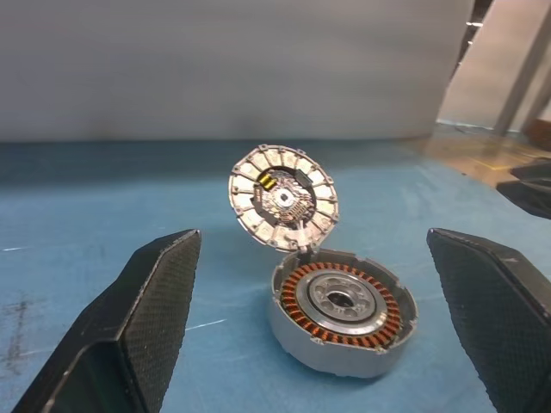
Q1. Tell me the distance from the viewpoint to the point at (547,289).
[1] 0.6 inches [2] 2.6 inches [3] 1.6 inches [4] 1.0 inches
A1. 2

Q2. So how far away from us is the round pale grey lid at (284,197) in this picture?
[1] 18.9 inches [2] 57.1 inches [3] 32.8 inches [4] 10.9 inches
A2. 4

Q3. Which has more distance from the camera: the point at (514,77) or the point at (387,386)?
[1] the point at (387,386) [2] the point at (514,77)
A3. 2

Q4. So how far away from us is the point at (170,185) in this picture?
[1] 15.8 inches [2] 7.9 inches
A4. 1

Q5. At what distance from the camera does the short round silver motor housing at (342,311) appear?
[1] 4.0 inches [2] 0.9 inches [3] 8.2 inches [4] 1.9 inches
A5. 3

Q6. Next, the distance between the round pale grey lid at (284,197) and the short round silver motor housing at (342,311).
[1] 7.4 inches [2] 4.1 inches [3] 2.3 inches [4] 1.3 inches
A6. 2

